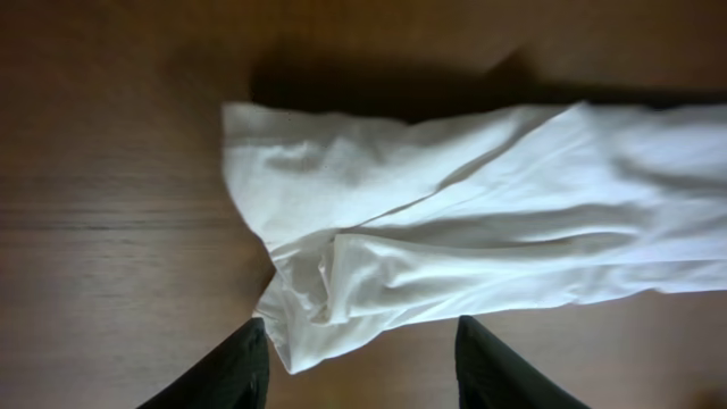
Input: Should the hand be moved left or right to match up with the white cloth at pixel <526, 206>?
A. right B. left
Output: A
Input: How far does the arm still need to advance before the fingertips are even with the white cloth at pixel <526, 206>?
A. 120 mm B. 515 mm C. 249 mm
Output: A
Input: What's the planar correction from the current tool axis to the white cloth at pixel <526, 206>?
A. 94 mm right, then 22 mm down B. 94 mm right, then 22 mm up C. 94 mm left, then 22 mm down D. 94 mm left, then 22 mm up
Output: A
